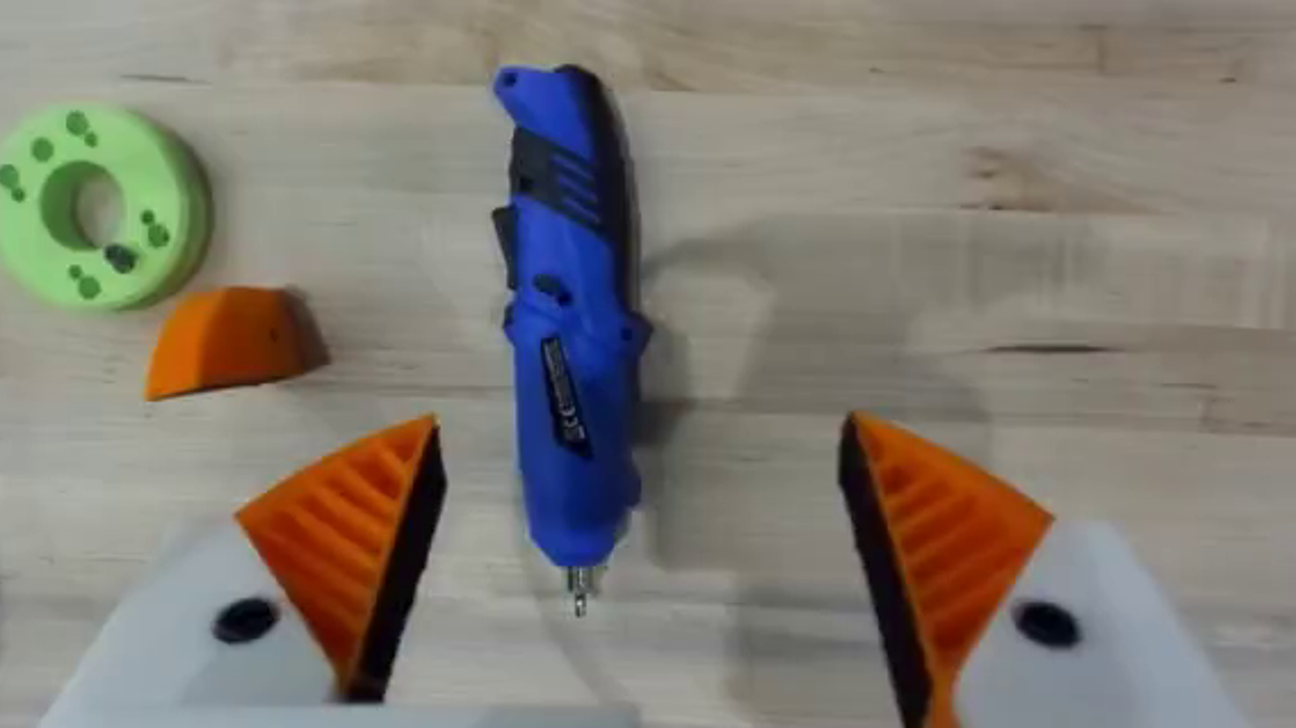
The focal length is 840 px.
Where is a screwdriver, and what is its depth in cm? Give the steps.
Location: (573, 343)
Endpoints: (550, 69), (602, 568)
Apparent span = sqrt((602 - 550)^2 + (568 - 69)^2) = 502 px
Physical span ≈ 20.2 cm
Depth = focal length * physical span / apparent span = 840 * 20.2 / 502 = 33.8 cm
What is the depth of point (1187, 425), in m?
0.360
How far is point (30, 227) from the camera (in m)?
0.355
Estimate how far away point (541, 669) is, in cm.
38.6
